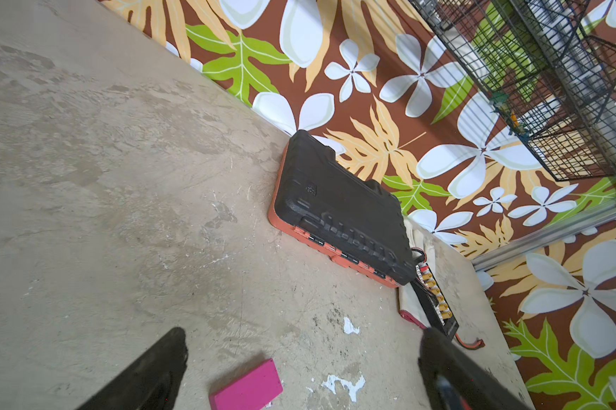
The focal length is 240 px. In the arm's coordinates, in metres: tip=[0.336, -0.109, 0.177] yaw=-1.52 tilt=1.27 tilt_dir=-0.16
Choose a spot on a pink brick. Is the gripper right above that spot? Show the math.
Pink brick: at (239, 400)
Where the gripper would land: (183, 396)
Offset right in the image ≈ 0.043 m
Offset up in the image ≈ -0.002 m
Image right, in the arm's axes = (cos(yaw), sin(yaw)) = (cos(-1.52), sin(-1.52)) = (0.051, -0.999)
Image up, in the arm's axes = (-sin(yaw), cos(yaw)) = (0.999, 0.051)
Move = offset right × image right + offset up × image up = 0.043 × (0.051, -0.999) + (-0.002) × (0.999, 0.051) = (0.000, -0.043) m
Target = tip + move = (0.336, -0.109) + (0.000, -0.043) = (0.336, -0.152) m
Distance to move = √(0.000² + (-0.043)²) = 0.043 m
Lined up (within 0.02 m)? 0.043 ≥ 0.02, so no
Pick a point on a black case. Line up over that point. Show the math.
Black case: at (343, 208)
Where the gripper would land: (183, 396)
Offset right in the image ≈ 0.148 m
Offset up in the image ≈ 0.219 m
Image right, in the arm's axes = (cos(yaw), sin(yaw)) = (cos(-1.52), sin(-1.52)) = (0.051, -0.999)
Image up, in the arm's axes = (-sin(yaw), cos(yaw)) = (0.999, 0.051)
Move = offset right × image right + offset up × image up = 0.148 × (0.051, -0.999) + 0.219 × (0.999, 0.051) = (0.226, -0.137) m
Target = tip + move = (0.336, -0.109) + (0.226, -0.137) = (0.562, -0.246) m
Distance to move = √(0.226² + (-0.137)²) = 0.264 m
Lined up before the move (within 0.02 m)? 0.264 ≥ 0.02, so no
